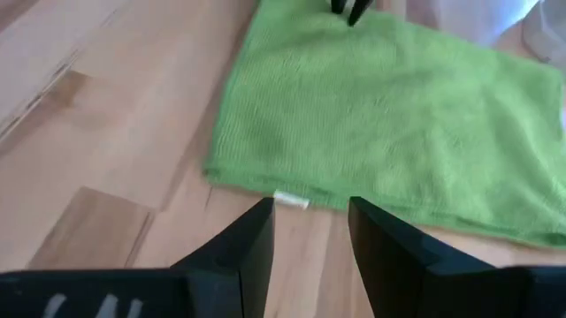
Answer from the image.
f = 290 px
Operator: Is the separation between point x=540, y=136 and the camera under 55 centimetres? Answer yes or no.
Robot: yes
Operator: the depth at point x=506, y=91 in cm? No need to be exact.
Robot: 28 centimetres
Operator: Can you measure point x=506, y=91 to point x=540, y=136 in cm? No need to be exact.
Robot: 5 centimetres
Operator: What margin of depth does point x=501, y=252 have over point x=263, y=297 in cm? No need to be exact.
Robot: 11 centimetres
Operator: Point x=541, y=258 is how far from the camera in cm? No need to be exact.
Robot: 20 centimetres
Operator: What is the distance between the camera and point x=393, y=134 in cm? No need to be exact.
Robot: 21 centimetres
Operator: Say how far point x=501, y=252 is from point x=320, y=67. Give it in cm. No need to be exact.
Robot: 18 centimetres
